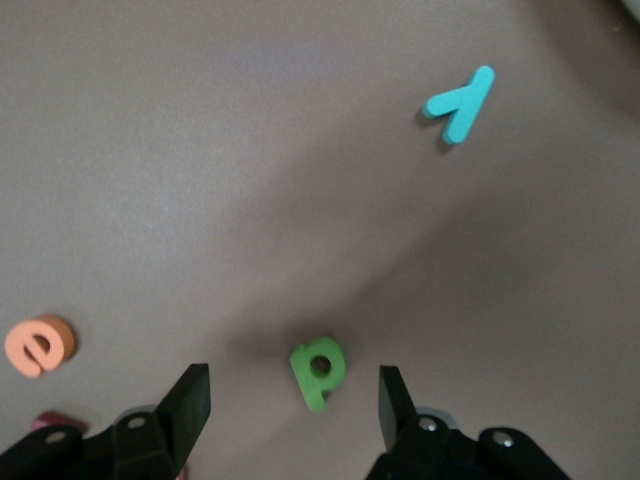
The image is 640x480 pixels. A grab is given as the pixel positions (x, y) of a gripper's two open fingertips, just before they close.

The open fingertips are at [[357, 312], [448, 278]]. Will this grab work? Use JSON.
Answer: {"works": false, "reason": "misses"}

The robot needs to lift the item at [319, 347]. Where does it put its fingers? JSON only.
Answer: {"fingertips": [[277, 386], [367, 354]]}

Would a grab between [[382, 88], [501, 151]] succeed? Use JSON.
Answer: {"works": true}

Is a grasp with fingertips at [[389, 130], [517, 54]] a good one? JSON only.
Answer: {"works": true}

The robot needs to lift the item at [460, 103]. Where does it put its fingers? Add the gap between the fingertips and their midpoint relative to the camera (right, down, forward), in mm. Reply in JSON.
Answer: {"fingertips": [[438, 65], [486, 152]], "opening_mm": 45, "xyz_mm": [64, -60, 175]}

